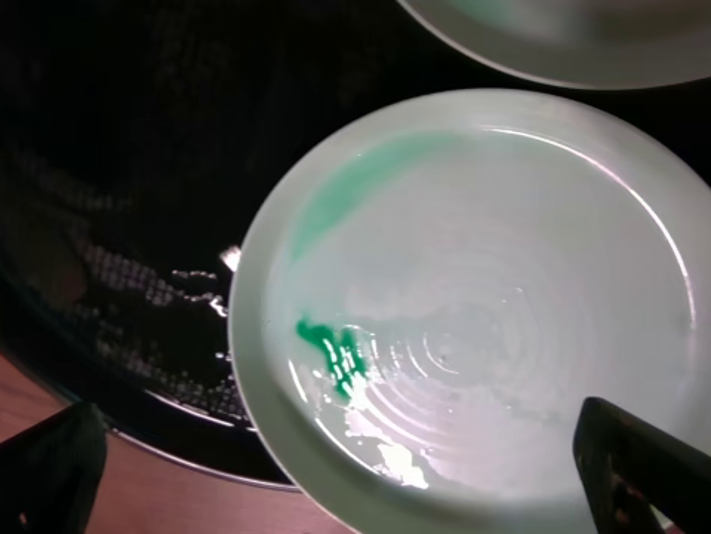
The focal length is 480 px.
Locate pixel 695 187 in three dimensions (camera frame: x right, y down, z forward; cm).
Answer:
(10.3, -2.4, 15.1)

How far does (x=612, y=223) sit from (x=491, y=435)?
0.313 feet

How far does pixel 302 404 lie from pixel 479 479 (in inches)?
3.21

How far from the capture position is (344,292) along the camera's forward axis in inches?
7.79

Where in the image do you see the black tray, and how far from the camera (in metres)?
[85, 178], 0.203 metres

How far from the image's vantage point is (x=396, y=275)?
19.2 cm

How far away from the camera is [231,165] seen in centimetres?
19.4

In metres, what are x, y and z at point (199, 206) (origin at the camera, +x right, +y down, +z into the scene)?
(-0.067, -0.026, 0.202)

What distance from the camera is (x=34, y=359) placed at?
223mm

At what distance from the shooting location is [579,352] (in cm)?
18.5

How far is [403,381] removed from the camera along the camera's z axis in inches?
7.94

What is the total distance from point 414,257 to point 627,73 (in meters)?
0.09

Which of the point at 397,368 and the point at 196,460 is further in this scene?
the point at 196,460

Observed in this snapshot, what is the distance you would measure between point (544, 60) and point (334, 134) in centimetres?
7.3

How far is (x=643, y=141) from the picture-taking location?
0.495 ft

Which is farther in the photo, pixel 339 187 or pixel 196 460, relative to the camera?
pixel 196 460

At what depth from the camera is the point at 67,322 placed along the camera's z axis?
23.1 centimetres
